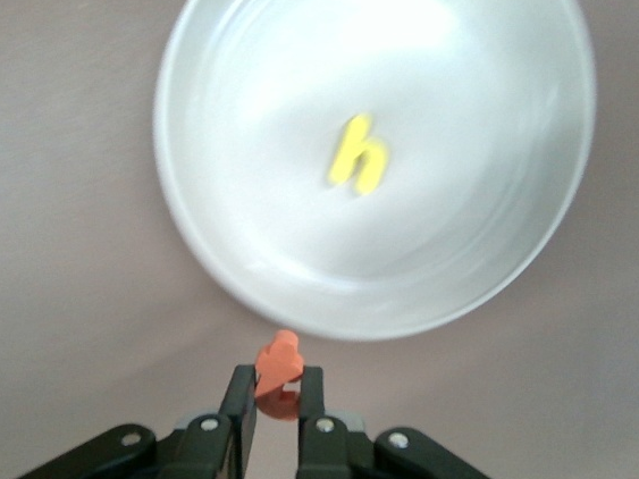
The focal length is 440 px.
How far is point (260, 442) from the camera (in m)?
0.27
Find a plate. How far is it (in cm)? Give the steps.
Position in the image: (455, 84)
Edges: (154, 150), (589, 150)
Apparent size = 589 − 154 = 435 px
True size ≈ 20.2 cm
Distance = focal length × true size ÷ apparent size = 440 × 20.2 ÷ 435 = 20.4 cm
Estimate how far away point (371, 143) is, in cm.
21.4
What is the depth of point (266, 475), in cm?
27.4
